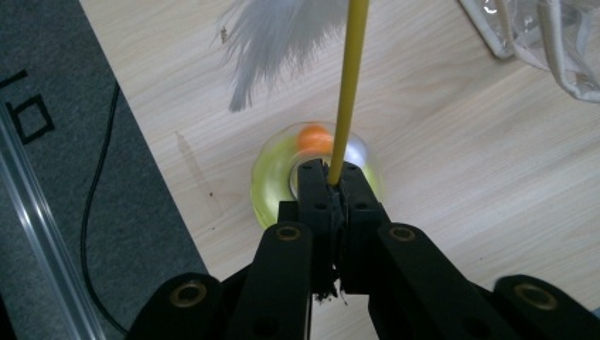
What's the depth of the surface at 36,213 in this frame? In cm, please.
94.7
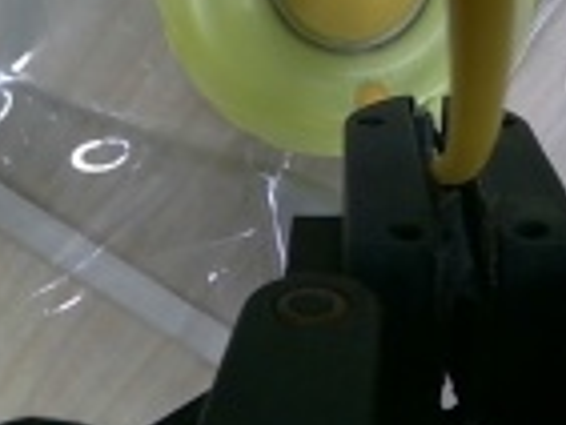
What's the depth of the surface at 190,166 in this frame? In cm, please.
24.3
